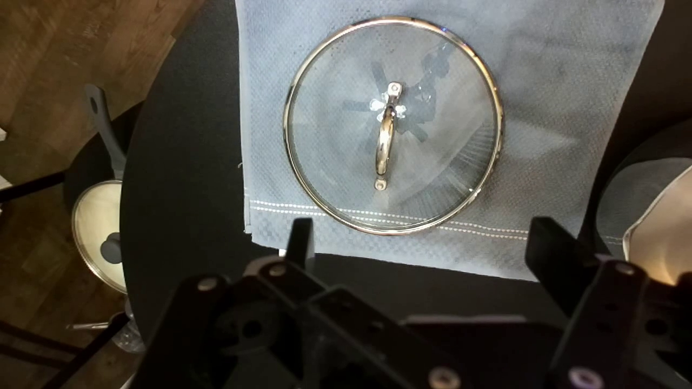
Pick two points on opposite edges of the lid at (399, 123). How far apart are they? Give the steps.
True size ≈ 25.0 cm
Opposite edges: (288, 152), (498, 98)
Apparent size = √((498 − 288)² + (152 − 98)²) = 217 px
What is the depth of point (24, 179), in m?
1.551
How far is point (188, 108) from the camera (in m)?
0.509
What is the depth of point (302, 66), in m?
0.463
